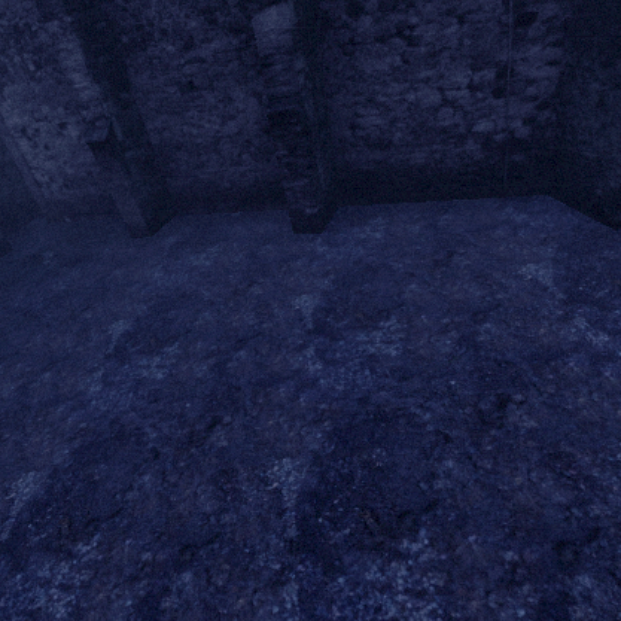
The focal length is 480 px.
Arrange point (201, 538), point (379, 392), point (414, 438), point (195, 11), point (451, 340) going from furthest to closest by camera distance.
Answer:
point (195, 11)
point (451, 340)
point (379, 392)
point (414, 438)
point (201, 538)

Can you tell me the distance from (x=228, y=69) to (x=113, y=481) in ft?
26.0

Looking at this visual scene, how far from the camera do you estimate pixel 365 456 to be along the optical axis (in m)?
4.98

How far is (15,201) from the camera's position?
13.8m

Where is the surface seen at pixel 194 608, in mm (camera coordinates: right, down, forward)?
(-1034, 2655, 3861)

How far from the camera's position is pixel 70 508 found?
4.98m

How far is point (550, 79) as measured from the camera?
8.19 metres

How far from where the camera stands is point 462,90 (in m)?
8.63

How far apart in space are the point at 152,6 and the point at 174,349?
21.8ft

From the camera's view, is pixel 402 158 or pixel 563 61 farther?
pixel 402 158

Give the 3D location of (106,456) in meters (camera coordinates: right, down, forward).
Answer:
(-2.57, 1.84, 5.58)

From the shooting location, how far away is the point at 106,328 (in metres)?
8.17

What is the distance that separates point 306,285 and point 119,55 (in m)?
6.48

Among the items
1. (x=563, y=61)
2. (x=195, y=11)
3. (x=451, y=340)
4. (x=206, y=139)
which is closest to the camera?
(x=451, y=340)

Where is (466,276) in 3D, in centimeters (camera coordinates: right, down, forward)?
(228, -45, 747)

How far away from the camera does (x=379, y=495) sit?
15.0ft

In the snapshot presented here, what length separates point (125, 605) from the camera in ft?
13.0

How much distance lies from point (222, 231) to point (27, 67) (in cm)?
591

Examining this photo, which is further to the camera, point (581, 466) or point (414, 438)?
point (414, 438)

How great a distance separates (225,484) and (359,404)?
71.7 inches

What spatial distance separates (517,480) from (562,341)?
2147 mm

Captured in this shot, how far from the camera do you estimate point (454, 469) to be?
469cm

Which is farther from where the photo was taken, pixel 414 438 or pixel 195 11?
pixel 195 11
